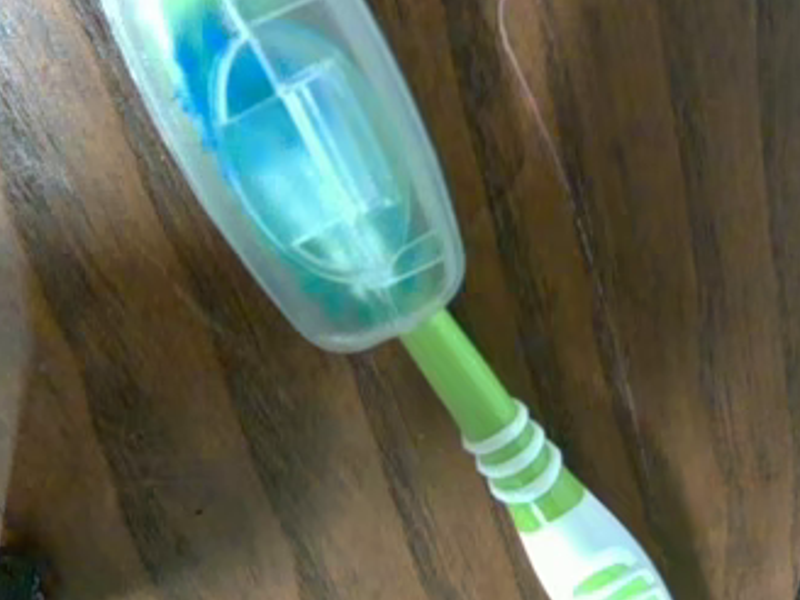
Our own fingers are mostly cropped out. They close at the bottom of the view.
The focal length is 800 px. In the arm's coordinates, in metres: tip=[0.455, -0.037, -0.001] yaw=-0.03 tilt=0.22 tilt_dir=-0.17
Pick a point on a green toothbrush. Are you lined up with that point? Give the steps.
Green toothbrush: pixel (254, 47)
Going straight down, the gripper lands at: (379, 521)
Offset right in the picture ≈ -0.011 m
Offset up in the picture ≈ 0.063 m
Picture right, in the arm's axes = (cos(yaw), sin(yaw)) = (cos(-0.03), sin(-0.03)) = (1.000, -0.030)
Picture up, in the arm's axes = (-sin(yaw), cos(yaw)) = (0.030, 1.000)
Move = offset right · picture right + offset up · picture up = -0.011 · (1.000, -0.030) + 0.063 · (0.030, 1.000) = (-0.009, 0.063) m
Target = tip + move = (0.455, -0.037) + (-0.009, 0.063) = (0.446, 0.026) m
Distance to move = √((-0.009)² + 0.063²) = 0.064 m
Lined up (within 0.02 m)? 0.064 ≥ 0.02, so no
